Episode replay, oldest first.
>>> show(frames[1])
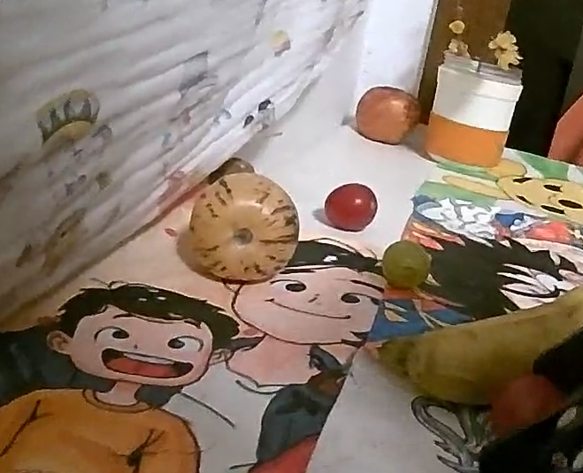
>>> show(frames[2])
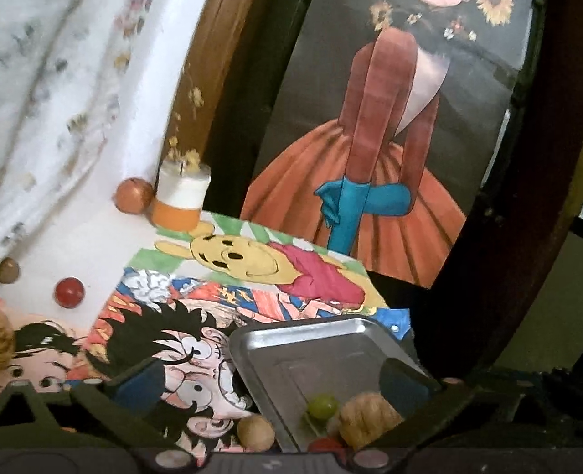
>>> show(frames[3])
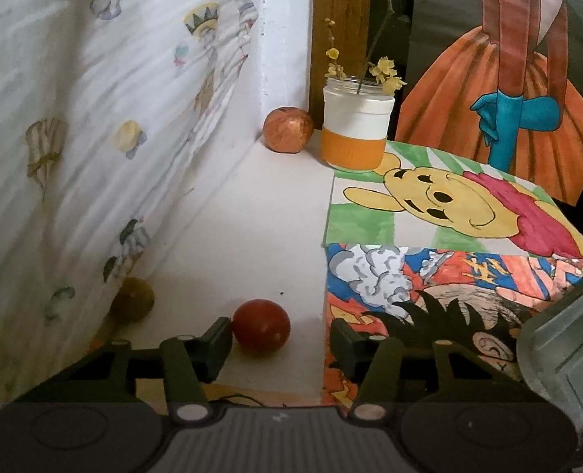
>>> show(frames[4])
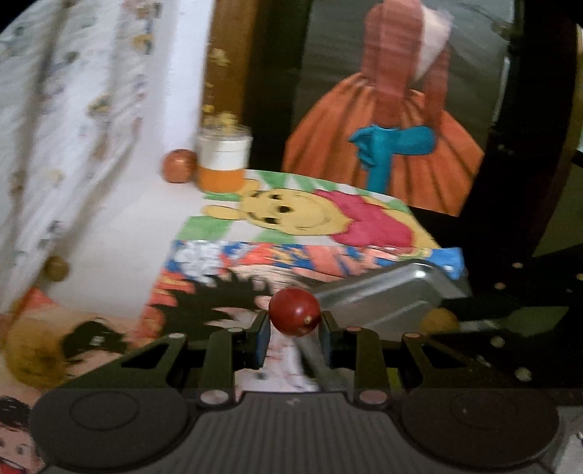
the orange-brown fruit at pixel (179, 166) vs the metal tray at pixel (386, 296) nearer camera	the metal tray
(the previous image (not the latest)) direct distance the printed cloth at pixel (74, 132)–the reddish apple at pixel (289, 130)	28.6 centimetres
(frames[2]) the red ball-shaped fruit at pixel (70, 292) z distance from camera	26.7 centimetres
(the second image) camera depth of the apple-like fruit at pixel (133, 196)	50.7 centimetres
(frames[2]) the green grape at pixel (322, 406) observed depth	25.3 centimetres
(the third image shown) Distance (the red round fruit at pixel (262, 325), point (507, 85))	68.9 centimetres
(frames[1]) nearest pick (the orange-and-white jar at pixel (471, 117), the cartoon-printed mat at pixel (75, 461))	the cartoon-printed mat
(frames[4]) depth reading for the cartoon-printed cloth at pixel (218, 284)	25.6 centimetres
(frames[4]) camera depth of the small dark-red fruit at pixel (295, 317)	14.1 centimetres
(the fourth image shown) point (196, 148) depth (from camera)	48.0 centimetres
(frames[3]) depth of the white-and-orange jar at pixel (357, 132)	31.4 centimetres
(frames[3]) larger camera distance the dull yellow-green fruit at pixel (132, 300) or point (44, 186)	the dull yellow-green fruit at pixel (132, 300)
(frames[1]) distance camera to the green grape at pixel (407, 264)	33.0 centimetres
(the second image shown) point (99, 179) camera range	47.2 centimetres
